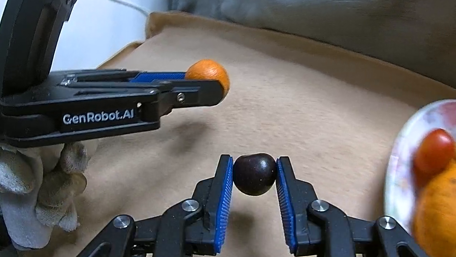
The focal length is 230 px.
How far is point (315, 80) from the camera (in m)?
0.22
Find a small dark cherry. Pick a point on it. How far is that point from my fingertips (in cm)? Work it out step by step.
Where the fingertips would meet: pixel (253, 168), depth ~ 12.9 cm
Small dark cherry: pixel (254, 174), depth ~ 10.9 cm
Forward = object depth - fingertip depth = 10.9 - 12.9 = -2.0 cm
Right of the fingertips ~ 0.0 cm
Down from the fingertips ~ -0.3 cm
Distance = sqrt(forward**2 + right**2 + down**2) = sqrt((-2.0)**2 + 0.0**2 + (-0.3)**2) = 2.0 cm
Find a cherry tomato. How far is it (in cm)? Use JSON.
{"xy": [435, 149], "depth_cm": 10.7}
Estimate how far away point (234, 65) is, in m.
0.27
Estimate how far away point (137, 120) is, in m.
0.09
